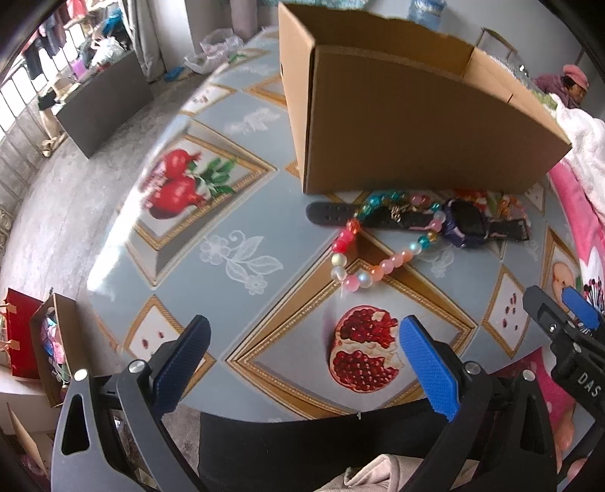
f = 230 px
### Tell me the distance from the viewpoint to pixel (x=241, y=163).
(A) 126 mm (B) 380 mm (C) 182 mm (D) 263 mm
(C) 182 mm

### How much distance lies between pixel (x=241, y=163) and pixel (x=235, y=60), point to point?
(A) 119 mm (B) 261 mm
(B) 261 mm

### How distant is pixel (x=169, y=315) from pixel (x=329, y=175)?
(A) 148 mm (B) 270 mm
(A) 148 mm

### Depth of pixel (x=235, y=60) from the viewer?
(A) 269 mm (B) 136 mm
(A) 269 mm

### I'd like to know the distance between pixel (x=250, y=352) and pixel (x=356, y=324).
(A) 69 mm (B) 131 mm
(A) 69 mm

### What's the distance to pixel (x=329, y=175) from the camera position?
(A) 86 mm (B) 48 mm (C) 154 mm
(C) 154 mm

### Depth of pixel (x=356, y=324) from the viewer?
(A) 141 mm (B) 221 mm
(A) 141 mm

